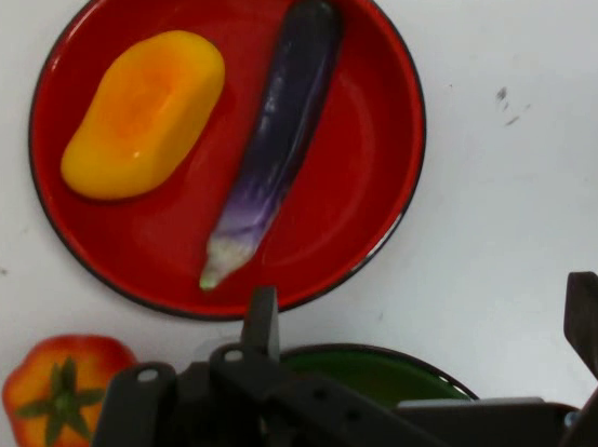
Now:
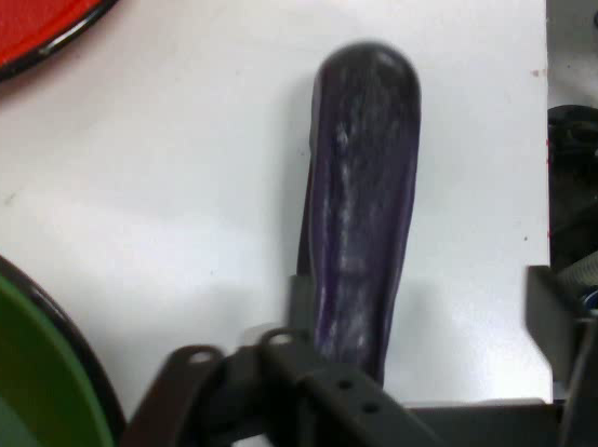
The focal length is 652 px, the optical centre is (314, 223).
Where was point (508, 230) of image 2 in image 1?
out of view
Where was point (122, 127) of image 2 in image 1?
[421, 263]
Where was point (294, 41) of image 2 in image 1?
[507, 179]
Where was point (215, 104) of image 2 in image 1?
[471, 233]
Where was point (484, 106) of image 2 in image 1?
out of view
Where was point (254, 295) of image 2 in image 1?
[532, 349]
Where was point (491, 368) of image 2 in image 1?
out of view
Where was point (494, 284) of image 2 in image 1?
out of view
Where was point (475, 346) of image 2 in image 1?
out of view
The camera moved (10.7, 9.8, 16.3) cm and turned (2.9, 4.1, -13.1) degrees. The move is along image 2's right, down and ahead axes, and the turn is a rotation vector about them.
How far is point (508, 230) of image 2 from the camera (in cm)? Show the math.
Match in image 1: out of view, so can't triangulate
Estimated depth ≈ 26.8 cm
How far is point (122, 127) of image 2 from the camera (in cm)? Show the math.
Match in image 1: (421, 263)
Lens distortion: small
With the camera's turn undone = (421, 263) rotated by (-2.9, -4.1, 13.1) degrees = (359, 313)
Disparity in x = 359 - 122 = 237 px
Pixels from centre = 359 - 314 = 45 px
Depth = (focal length · move right - pixels from centre · move ahead) / disparity = (652 · 10.7 - 45 · 16.3) / 237 = (6976.4 - 733.5) / 237 = 6242.9 / 237 = 26.3 cm
